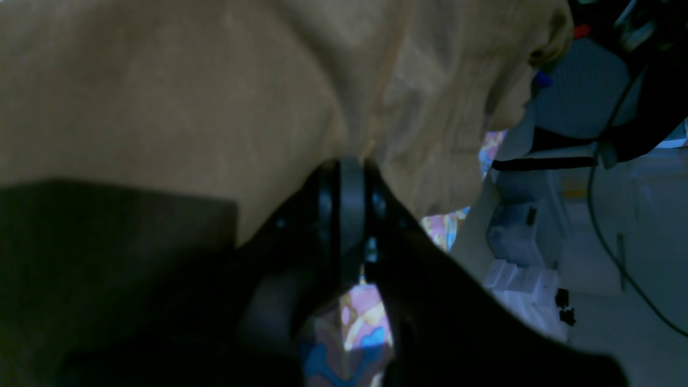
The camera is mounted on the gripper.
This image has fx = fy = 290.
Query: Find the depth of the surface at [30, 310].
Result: 65 mm.
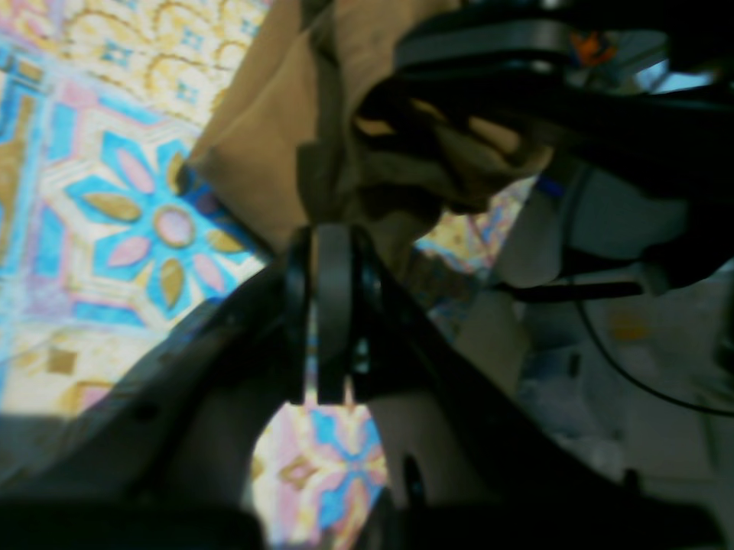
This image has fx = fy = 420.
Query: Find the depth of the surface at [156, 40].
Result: 172 mm.
